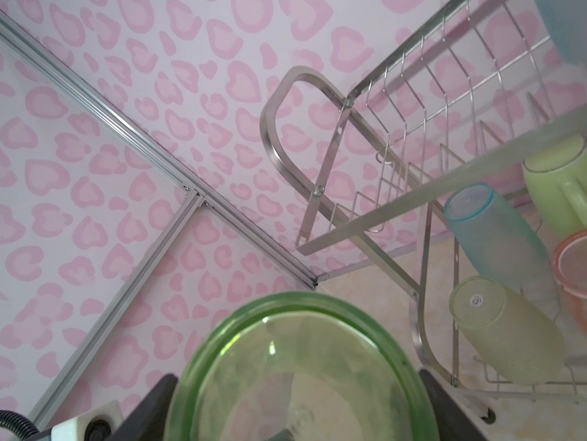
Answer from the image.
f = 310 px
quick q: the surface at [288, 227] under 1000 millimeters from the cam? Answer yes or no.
yes
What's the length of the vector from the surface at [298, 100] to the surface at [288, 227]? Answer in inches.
12.9
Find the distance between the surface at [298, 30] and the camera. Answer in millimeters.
460
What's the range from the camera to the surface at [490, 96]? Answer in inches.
17.0
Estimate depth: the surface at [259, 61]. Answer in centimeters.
51.6
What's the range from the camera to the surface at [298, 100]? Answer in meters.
0.538
